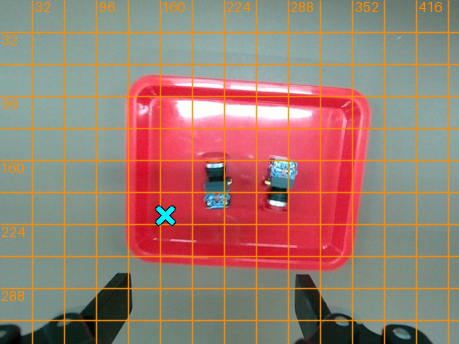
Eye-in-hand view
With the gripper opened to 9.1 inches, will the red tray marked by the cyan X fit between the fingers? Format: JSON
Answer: {"answer": false}
